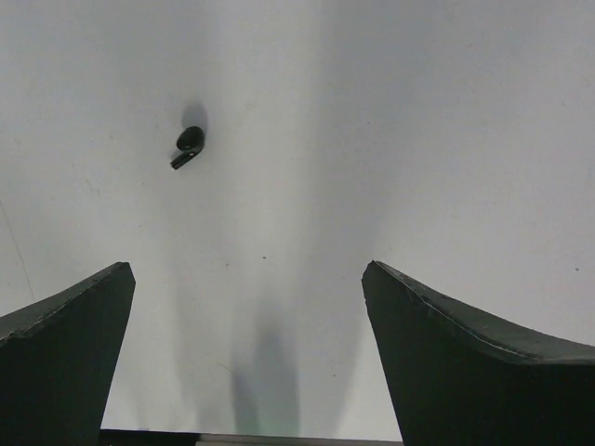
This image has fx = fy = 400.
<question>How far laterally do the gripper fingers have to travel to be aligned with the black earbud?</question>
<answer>3.4 cm left</answer>
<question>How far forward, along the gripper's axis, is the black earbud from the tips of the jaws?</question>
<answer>~11.1 cm</answer>
